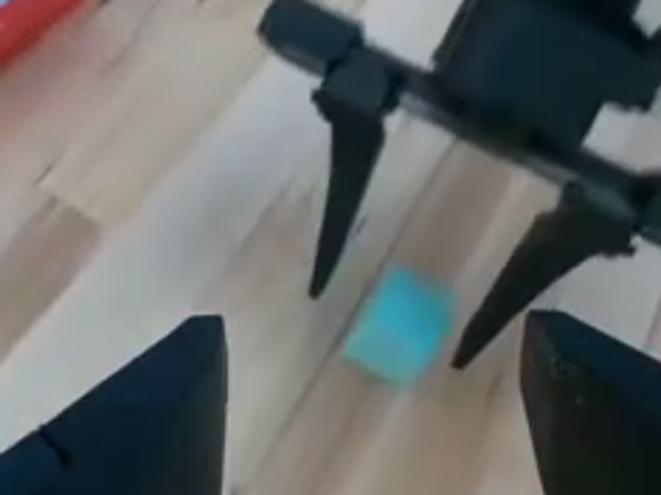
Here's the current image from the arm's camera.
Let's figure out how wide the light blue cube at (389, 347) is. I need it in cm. Around 3.3 centimetres, I'd say.
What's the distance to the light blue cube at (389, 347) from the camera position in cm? That's 35.1 centimetres.
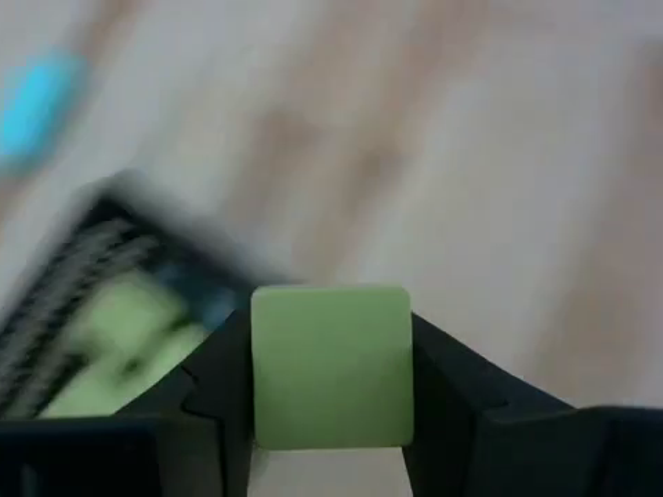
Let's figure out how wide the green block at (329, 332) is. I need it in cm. Around 2.9 centimetres, I'd say.
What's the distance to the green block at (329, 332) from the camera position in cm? That's 8.3 centimetres.
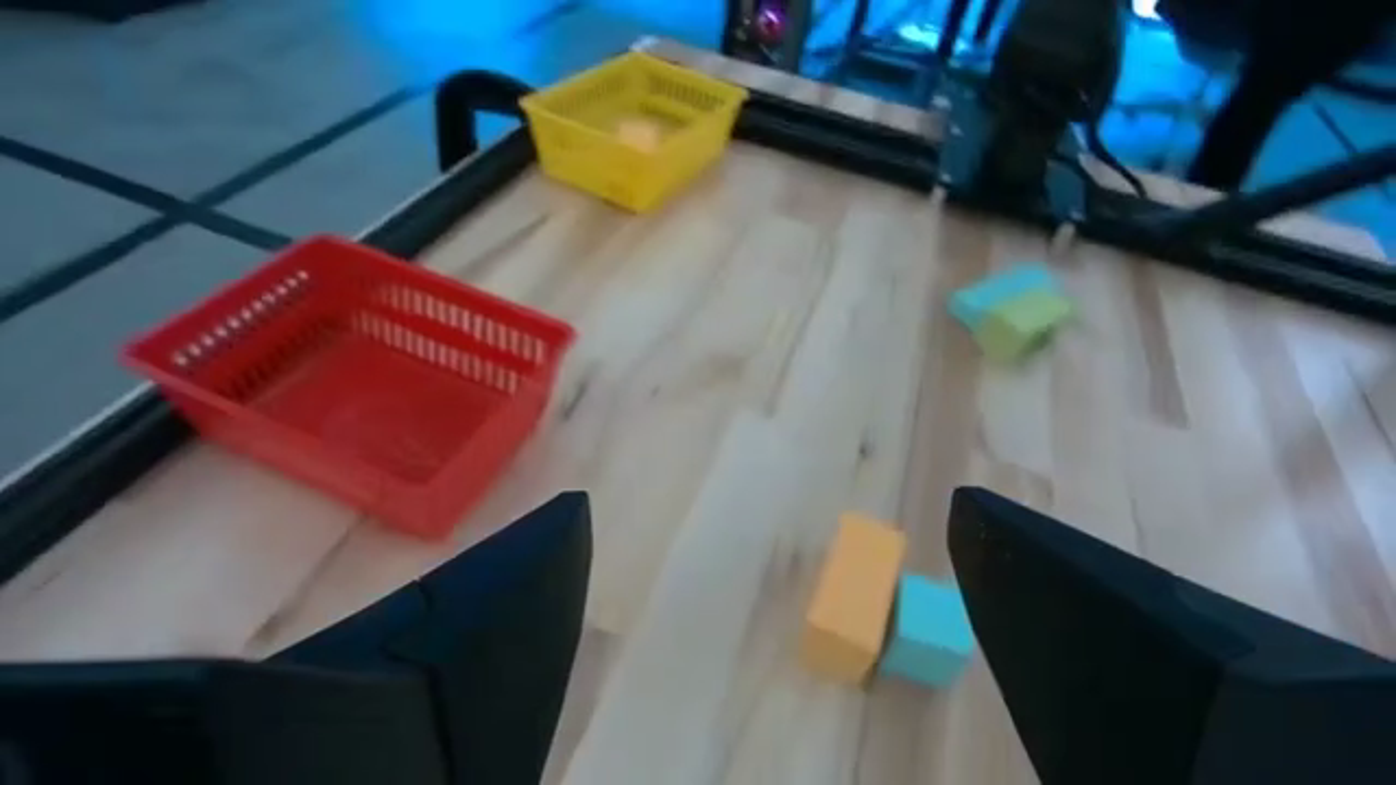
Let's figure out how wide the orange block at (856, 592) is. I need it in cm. Around 2.9 centimetres, I'd say.
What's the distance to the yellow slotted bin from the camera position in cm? That's 49.5 centimetres.
